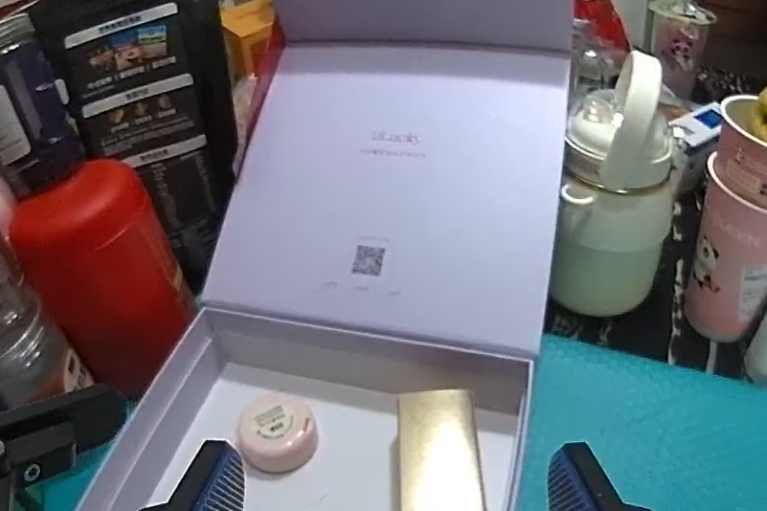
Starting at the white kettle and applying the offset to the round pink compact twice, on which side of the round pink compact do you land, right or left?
left
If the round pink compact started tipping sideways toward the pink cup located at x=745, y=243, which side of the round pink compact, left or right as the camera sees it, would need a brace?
right
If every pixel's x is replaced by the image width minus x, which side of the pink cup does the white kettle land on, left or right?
right
